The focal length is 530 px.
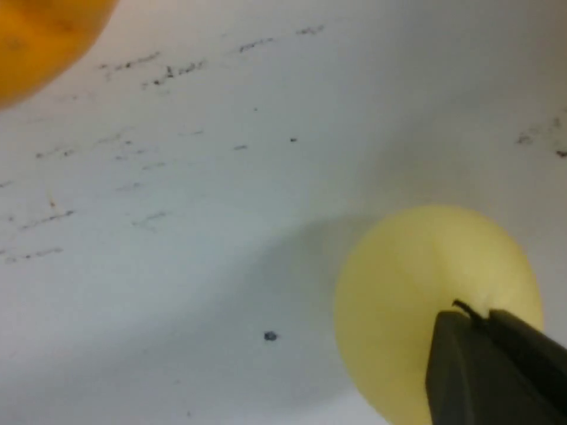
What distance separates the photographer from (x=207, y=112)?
156mm

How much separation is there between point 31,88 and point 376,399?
0.108m

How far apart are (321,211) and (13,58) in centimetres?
9.3

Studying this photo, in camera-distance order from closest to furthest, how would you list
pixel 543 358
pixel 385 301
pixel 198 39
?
pixel 543 358 → pixel 385 301 → pixel 198 39

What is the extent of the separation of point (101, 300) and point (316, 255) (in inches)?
2.76

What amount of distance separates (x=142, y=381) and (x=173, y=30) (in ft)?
0.365

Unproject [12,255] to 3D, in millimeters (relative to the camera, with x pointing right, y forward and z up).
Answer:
(-85, 165, -13)

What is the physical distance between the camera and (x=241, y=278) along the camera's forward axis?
0.551ft

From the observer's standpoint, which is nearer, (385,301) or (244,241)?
(385,301)

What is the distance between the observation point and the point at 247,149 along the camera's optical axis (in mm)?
159

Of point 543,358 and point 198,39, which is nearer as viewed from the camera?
point 543,358

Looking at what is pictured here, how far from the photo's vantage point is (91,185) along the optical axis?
0.528ft

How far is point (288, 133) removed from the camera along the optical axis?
15.8cm

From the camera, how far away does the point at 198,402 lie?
17.6cm

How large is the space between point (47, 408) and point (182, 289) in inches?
2.48

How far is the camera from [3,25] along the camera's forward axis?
9.9 centimetres

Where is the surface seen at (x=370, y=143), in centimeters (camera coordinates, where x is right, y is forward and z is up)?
(2.6, 15.9, 2.1)

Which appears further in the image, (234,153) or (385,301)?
(234,153)

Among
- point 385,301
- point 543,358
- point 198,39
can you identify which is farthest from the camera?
point 198,39

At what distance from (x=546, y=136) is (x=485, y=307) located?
0.067 m

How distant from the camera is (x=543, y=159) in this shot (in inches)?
6.35

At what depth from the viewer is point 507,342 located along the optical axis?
4.04 inches

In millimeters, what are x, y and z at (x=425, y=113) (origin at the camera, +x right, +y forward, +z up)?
(41, 158, 29)
